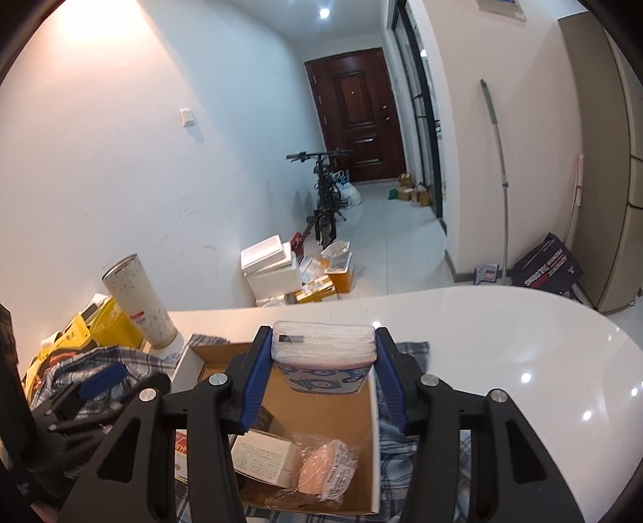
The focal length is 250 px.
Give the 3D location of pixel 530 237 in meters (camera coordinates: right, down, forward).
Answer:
(1.233, -0.187, 1.053)

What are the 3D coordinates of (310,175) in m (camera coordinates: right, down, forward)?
(-0.120, -1.089, 2.750)

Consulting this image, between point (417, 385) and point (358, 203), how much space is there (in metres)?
2.933

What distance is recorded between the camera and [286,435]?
207mm

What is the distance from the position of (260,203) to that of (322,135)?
243.1 centimetres

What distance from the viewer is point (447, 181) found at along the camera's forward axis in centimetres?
128.2

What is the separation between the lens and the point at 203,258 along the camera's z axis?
109.1 centimetres

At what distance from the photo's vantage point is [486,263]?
4.055ft

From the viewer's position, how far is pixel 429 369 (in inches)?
9.75

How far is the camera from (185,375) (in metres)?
0.264

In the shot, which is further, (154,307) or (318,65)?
(318,65)

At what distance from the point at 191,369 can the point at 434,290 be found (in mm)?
371

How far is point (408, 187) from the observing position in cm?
283.8

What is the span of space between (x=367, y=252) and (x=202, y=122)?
1.510 metres

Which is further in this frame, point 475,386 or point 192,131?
point 192,131

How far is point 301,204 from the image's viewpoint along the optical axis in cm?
241.9

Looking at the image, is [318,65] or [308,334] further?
[318,65]
